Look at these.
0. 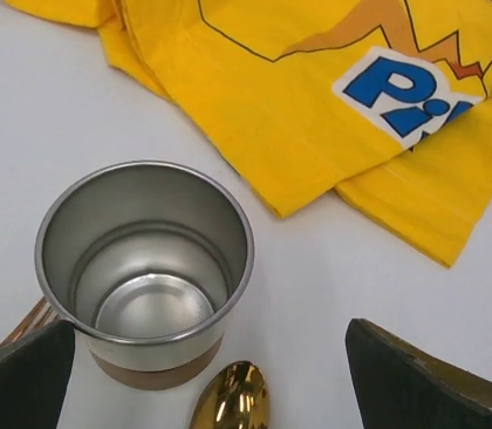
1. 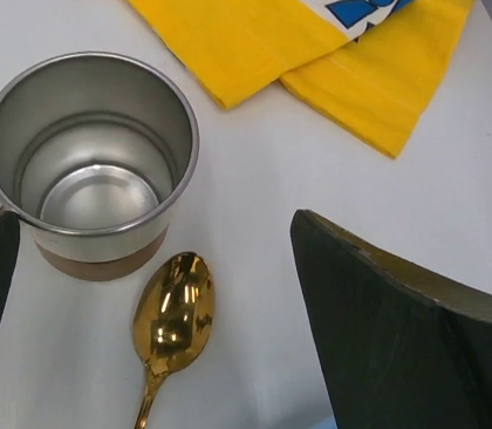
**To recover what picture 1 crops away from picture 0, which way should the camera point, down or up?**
Up.

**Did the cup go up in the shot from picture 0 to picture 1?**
Yes.

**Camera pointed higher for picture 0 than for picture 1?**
Yes.

